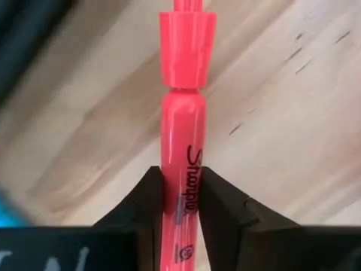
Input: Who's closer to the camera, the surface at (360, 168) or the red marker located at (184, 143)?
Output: the red marker located at (184, 143)
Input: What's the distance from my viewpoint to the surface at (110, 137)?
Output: 0.127 m
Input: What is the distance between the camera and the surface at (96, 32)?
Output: 0.107 m
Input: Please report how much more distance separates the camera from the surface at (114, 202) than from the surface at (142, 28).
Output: 0.036 m
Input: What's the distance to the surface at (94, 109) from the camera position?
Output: 0.120 m
